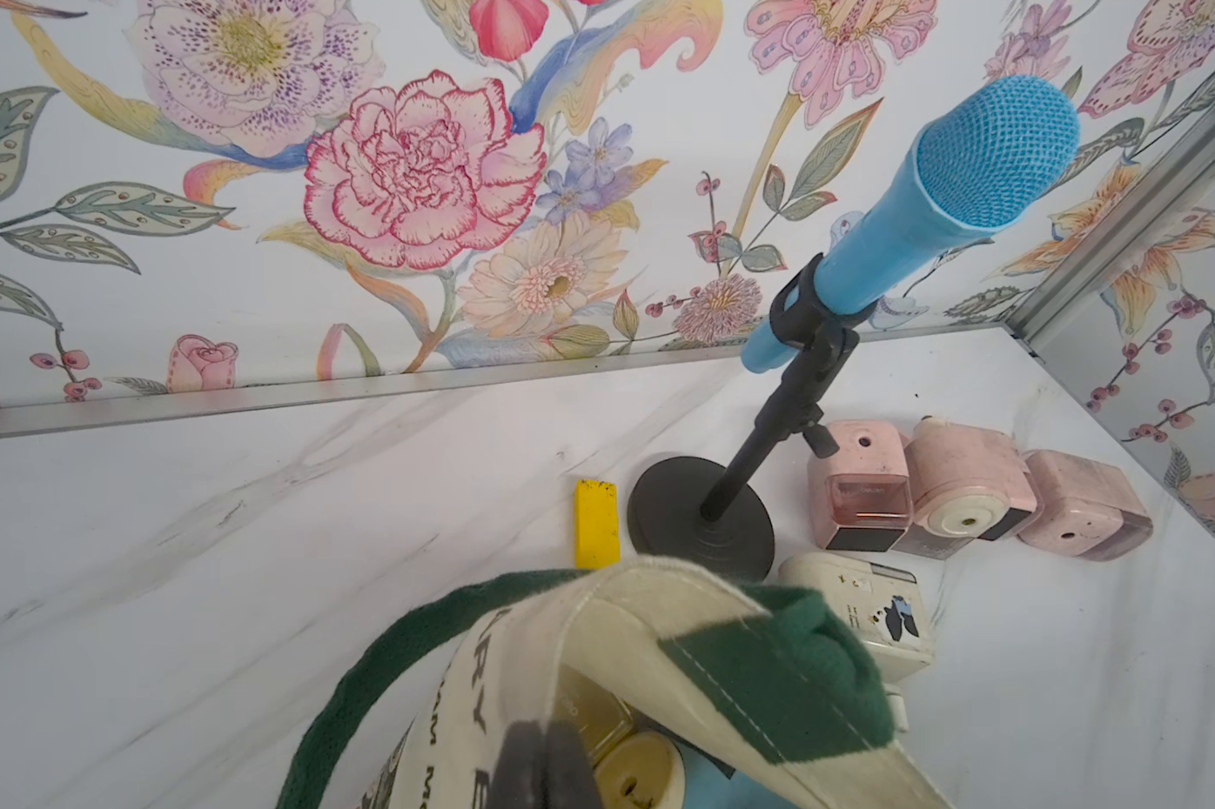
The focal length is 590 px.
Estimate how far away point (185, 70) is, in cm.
30.1
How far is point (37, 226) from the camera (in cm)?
33.6
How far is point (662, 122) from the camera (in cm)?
40.0
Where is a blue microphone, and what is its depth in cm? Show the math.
Position in the image: (986, 159)
Opposite edges: (910, 149), (973, 241)
Size in the image = sqrt((973 - 910)^2 + (241 - 149)^2) = 112 px
Physical size ≈ 4.1 cm
Distance = focal length * physical size / size in the image = 590 * 4.1 / 112 = 21.6 cm
